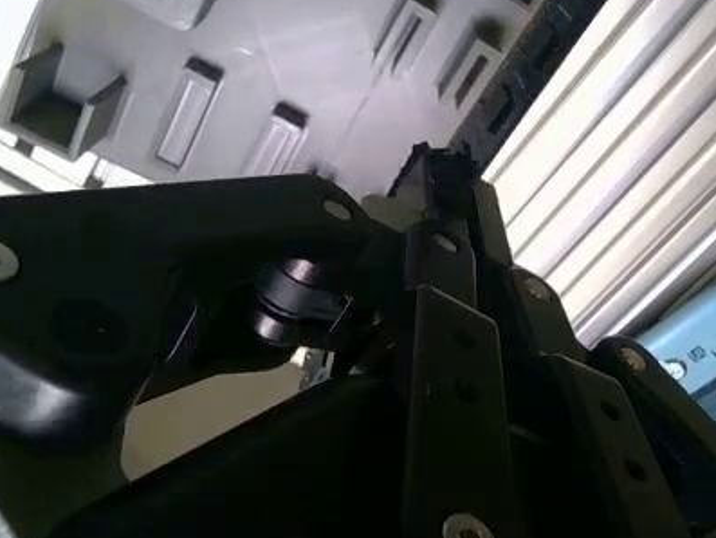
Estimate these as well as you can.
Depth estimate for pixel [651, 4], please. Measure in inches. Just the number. 12.7
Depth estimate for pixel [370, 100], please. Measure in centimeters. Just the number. 35.6
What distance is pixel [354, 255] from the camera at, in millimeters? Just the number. 109
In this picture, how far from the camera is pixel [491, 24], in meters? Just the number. 0.328
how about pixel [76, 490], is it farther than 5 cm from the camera Yes
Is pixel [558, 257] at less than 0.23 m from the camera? No
